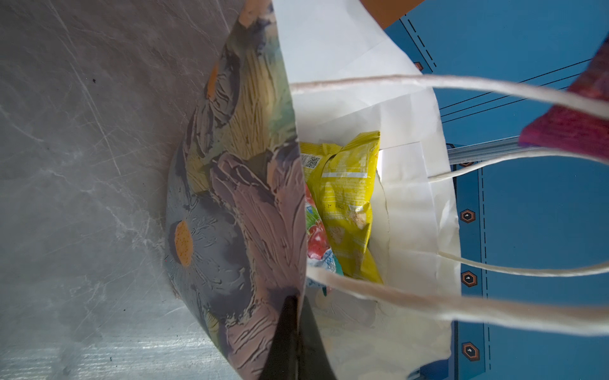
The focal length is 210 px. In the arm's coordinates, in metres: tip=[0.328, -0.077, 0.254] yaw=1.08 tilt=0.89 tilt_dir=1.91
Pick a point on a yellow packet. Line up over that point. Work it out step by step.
Yellow packet: pixel (346, 197)
Going straight down, the gripper lands at: (182, 250)
Error right in the image ≈ 0.093 m
Error up in the image ≈ 0.054 m
Image right, in the arm's axes = (cos(yaw), sin(yaw)) = (cos(1.08), sin(1.08)) = (0.471, 0.882)
Image up, in the arm's axes = (-sin(yaw), cos(yaw)) = (-0.882, 0.471)
Move = error right × image right + error up × image up = 0.093 × (0.471, 0.882) + 0.054 × (-0.882, 0.471) = (-0.004, 0.107) m
Target = tip + move = (0.328, -0.077) + (-0.004, 0.107) = (0.324, 0.030) m
Distance to move = √((-0.004)² + 0.107²) = 0.107 m
Already lined up (within 0.02 m)? 0.107 ≥ 0.02, so no
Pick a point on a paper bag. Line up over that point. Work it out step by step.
Paper bag: pixel (237, 197)
Going straight down, the gripper lands at: (182, 250)
Error right in the image ≈ -0.021 m (as if seen from straight overhead; perspective puts the point's pixel right of the landing spot)
Error up in the image ≈ 0.046 m
Image right, in the arm's axes = (cos(yaw), sin(yaw)) = (cos(1.08), sin(1.08)) = (0.471, 0.882)
Image up, in the arm's axes = (-sin(yaw), cos(yaw)) = (-0.882, 0.471)
Move = error right × image right + error up × image up = -0.021 × (0.471, 0.882) + 0.046 × (-0.882, 0.471) = (-0.050, 0.003) m
Target = tip + move = (0.328, -0.077) + (-0.050, 0.003) = (0.278, -0.074) m
Distance to move = √((-0.050)² + 0.003²) = 0.050 m
Already lined up (within 0.02 m)? 0.050 ≥ 0.02, so no
